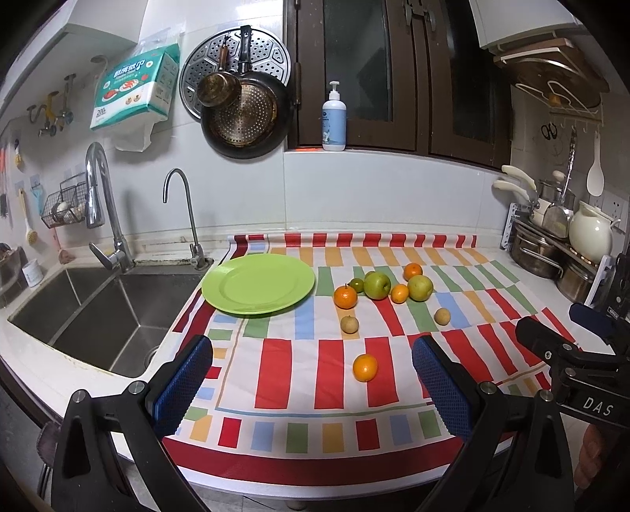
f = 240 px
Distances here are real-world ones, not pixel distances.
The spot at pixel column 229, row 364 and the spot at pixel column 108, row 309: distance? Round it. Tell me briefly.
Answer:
51 cm
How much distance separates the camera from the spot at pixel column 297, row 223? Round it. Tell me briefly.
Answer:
64 cm, roughly.
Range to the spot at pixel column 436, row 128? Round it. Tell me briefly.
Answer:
56 cm.
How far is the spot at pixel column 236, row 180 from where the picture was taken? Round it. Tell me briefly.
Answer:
Depth: 57 cm.
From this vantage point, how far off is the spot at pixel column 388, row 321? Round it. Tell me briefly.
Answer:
37 cm, roughly.
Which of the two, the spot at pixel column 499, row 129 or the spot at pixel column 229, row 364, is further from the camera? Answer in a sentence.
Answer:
The more distant is the spot at pixel column 499, row 129.
